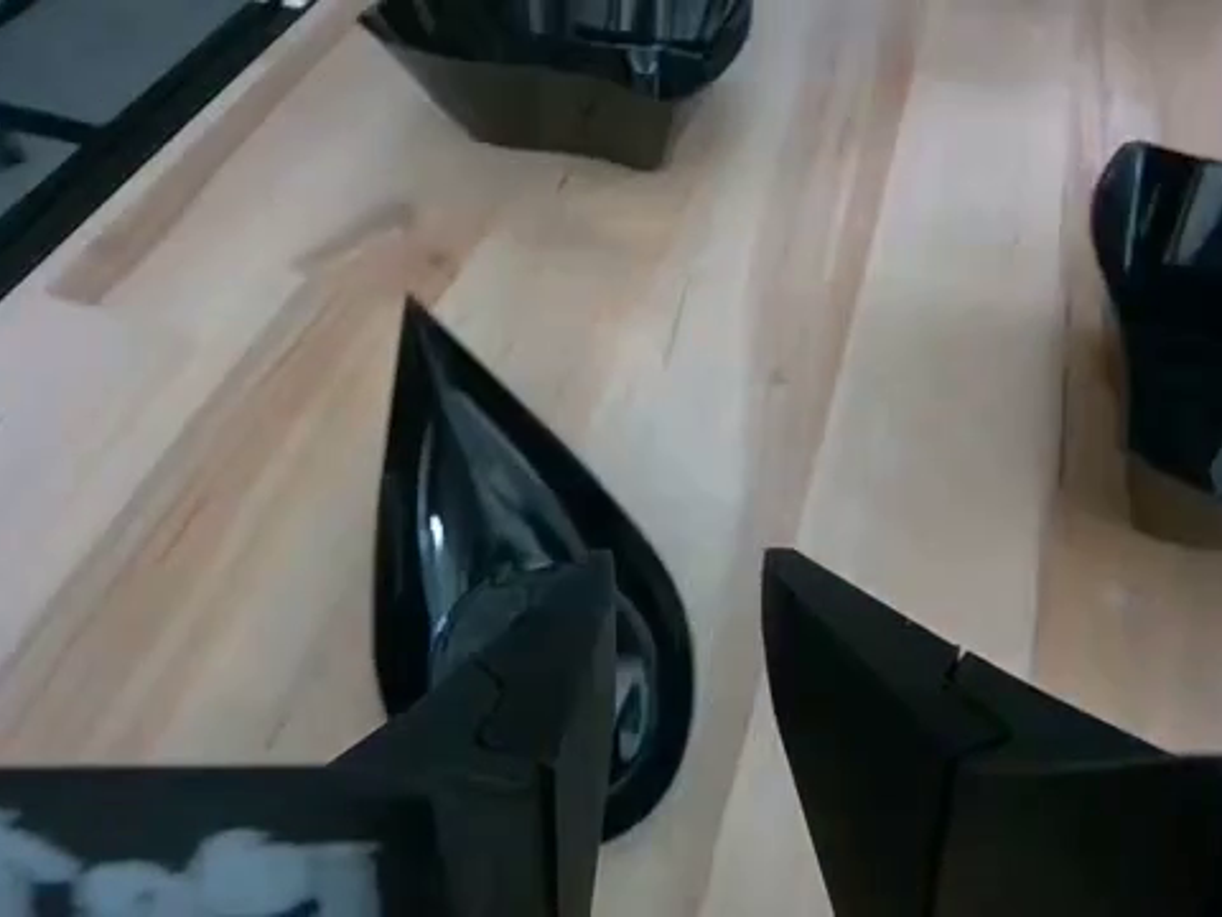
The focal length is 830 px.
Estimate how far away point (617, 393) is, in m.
0.173
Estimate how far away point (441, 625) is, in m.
0.132
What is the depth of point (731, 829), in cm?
12.6
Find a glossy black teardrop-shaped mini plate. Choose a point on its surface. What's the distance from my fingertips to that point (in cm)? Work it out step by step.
Where the fingertips would meet: at (706, 597), depth ≈ 10.9 cm
Glossy black teardrop-shaped mini plate: at (497, 510), depth ≈ 14.0 cm
Forward = object depth − fingertip depth = 14.0 − 10.9 = 3.1 cm
Right of the fingertips ≈ -3.2 cm
Down from the fingertips ≈ -0.9 cm
Total distance = √(forward² + right² + down²) = √(3.1² + (-3.2)² + (-0.9)²) = 4.5 cm
